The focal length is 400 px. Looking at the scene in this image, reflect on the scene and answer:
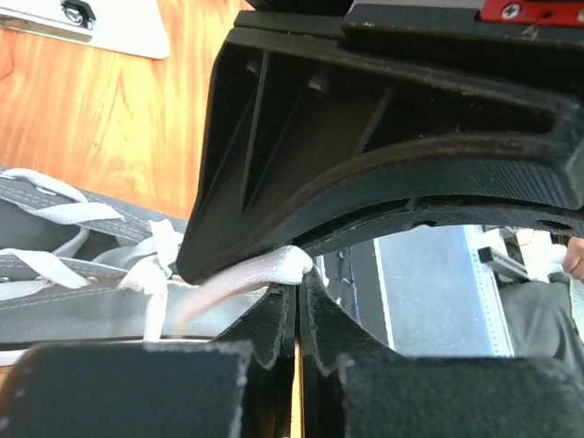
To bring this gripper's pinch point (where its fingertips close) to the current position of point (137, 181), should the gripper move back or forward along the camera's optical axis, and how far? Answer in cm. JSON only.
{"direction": "forward", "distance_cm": 12.2}

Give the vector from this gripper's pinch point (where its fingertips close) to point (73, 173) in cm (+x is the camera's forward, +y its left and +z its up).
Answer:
(9.1, 13.4, 4.6)

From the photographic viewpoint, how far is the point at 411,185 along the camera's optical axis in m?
0.080

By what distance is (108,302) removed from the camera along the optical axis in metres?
0.194

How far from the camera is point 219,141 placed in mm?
128

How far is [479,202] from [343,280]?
12.93 inches

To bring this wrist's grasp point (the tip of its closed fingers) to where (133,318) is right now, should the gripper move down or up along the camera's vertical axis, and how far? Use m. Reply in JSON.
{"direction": "down", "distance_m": 0.033}

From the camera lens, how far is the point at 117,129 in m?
0.272

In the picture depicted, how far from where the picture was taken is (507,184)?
67mm

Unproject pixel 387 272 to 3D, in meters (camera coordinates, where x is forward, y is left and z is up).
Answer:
(0.478, -0.117, -0.065)

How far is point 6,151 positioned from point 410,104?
0.227 metres

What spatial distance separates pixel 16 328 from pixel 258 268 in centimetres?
12.6

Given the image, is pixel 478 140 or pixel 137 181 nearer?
pixel 478 140

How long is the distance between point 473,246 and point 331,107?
0.735 m

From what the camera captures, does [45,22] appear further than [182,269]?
Yes

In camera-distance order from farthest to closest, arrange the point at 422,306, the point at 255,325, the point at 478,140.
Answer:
the point at 422,306 > the point at 255,325 > the point at 478,140

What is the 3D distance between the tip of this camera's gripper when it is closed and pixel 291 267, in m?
0.036

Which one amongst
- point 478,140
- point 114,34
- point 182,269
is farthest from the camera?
point 114,34

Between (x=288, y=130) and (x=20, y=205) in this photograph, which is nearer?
(x=288, y=130)

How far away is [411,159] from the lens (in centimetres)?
7.0

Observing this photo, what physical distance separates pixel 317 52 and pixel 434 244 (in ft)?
1.886

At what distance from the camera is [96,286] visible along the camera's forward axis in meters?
0.184

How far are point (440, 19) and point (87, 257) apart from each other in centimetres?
17.6

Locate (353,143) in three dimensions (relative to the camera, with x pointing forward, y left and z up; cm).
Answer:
(9.5, -1.5, 1.8)

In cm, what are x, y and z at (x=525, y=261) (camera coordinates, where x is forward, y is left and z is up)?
(93.0, -56.2, -10.2)

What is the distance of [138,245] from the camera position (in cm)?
18.1

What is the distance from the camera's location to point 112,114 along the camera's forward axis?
273 millimetres
